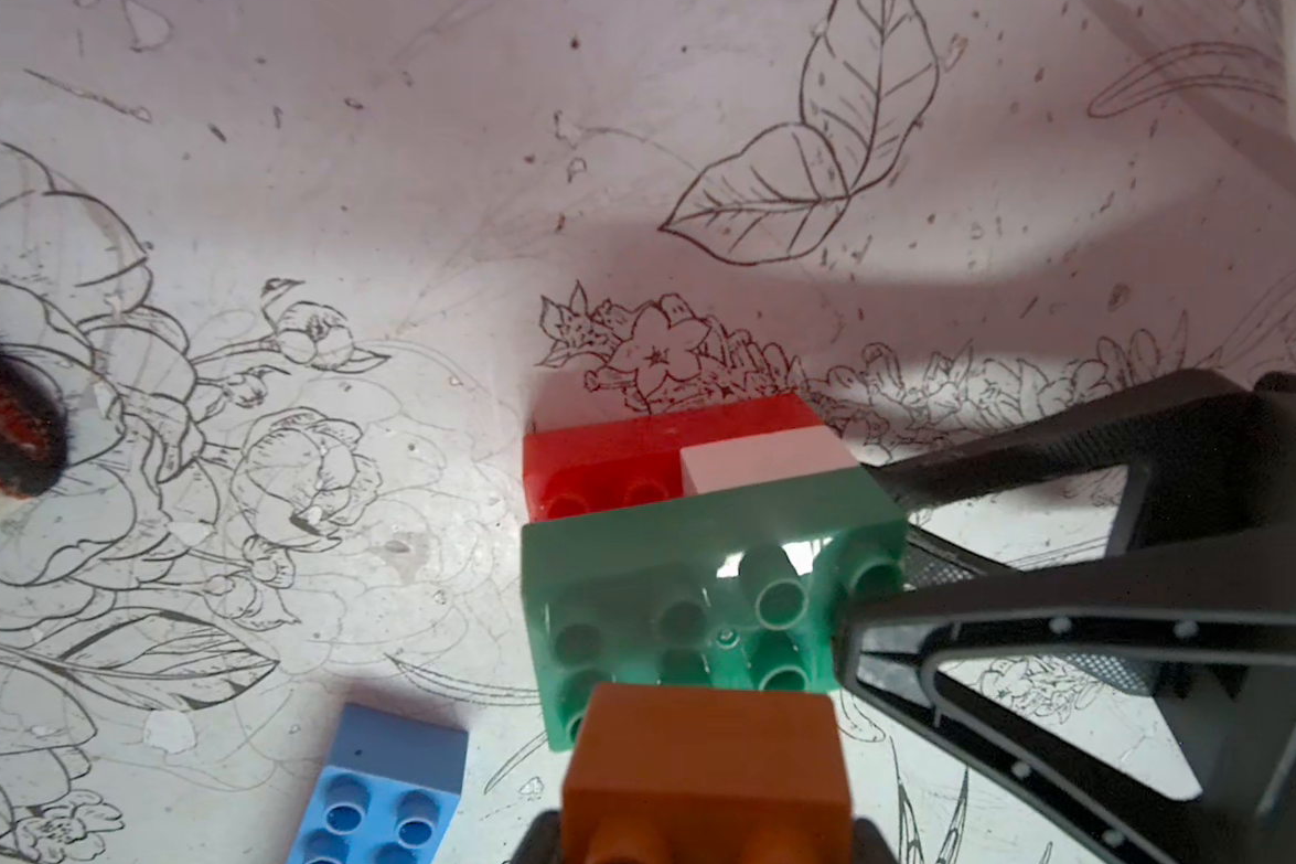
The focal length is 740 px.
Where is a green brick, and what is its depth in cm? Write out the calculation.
Location: (694, 592)
Edges: (529, 640), (900, 573)
Size in the image = √((900 - 529)² + (640 - 573)²) = 377 px
Real size ≈ 6.2 cm
Distance = focal length · real size / size in the image = 740 · 6.2 / 377 = 12.2 cm
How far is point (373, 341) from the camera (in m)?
0.153
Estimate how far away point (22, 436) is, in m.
0.139
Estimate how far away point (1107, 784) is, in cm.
12.0
